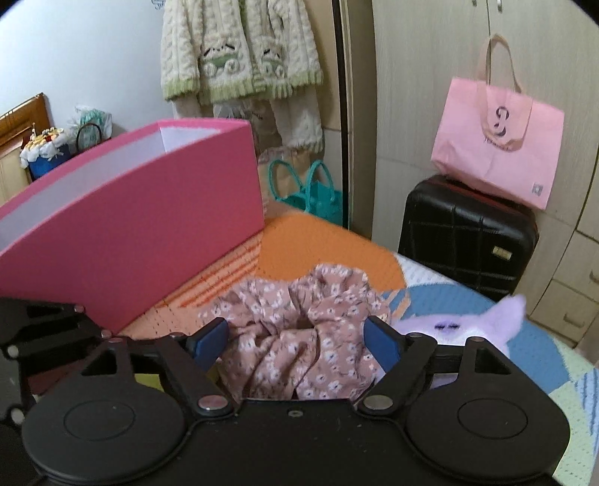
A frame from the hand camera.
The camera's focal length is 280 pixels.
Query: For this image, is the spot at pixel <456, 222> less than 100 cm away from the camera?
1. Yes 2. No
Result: 1
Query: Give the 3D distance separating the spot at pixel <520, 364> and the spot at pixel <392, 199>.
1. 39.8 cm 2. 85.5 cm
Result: 2
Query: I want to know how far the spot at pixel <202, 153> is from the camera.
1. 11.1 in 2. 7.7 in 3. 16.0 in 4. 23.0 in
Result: 2
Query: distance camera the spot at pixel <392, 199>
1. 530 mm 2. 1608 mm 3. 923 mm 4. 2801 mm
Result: 3
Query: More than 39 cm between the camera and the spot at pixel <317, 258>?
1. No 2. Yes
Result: 1
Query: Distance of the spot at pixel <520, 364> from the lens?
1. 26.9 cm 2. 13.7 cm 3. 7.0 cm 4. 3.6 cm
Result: 2
